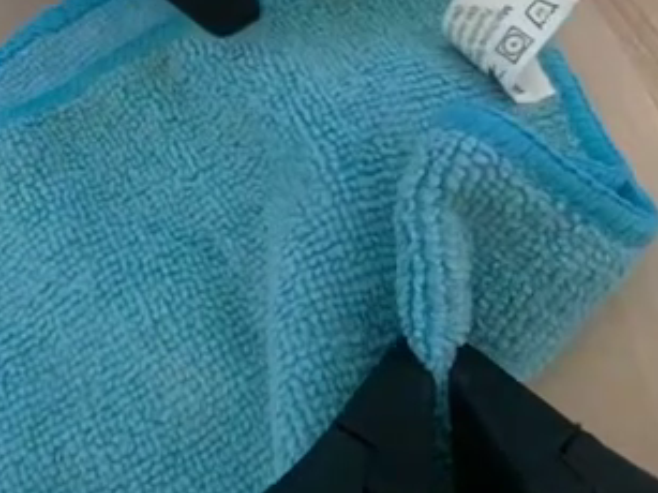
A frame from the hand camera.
Comparing how far the white care label near (502, 22) and the point at (112, 99) are from the camera, the farther is the point at (112, 99).
From the viewpoint of this photo, the point at (69, 232) is 14.3 centimetres away.
From where the picture was taken, the point at (174, 178) is about 14.2 centimetres away.
